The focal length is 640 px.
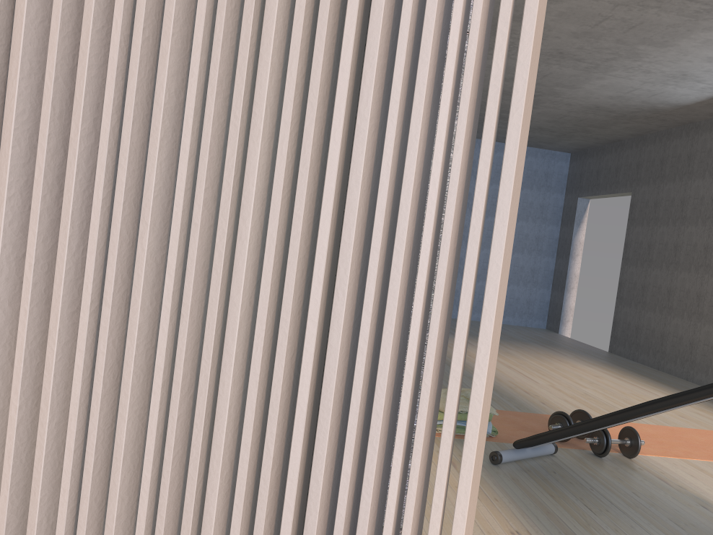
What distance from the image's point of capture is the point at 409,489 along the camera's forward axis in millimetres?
759

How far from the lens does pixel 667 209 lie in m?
7.35

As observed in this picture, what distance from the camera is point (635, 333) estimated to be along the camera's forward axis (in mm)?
7666

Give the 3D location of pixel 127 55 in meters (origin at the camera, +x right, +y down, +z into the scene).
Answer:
(-0.25, -0.23, 0.70)

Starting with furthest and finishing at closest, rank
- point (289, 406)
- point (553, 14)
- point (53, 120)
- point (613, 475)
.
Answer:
point (553, 14)
point (613, 475)
point (289, 406)
point (53, 120)

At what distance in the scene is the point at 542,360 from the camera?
675cm

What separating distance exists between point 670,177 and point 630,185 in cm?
83

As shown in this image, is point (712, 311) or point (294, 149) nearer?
point (294, 149)

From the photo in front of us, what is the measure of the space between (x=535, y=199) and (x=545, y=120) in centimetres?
219

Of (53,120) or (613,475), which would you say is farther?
(613,475)

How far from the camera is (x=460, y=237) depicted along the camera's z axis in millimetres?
791

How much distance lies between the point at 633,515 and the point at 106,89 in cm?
281

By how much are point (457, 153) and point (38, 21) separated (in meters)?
0.48

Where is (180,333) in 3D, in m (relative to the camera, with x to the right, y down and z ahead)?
(-0.20, 0.07, 0.71)

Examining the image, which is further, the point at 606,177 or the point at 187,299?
the point at 606,177

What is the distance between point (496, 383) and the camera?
5200 mm

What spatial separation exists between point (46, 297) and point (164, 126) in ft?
0.76

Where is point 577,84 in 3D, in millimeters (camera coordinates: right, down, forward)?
(2135, -1762, 6181)

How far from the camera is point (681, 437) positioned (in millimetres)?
4194

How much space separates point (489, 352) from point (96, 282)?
45 cm

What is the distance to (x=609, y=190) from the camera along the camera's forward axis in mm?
8674

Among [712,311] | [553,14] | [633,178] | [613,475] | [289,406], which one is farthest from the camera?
[633,178]

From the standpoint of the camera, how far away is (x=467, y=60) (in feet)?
2.42
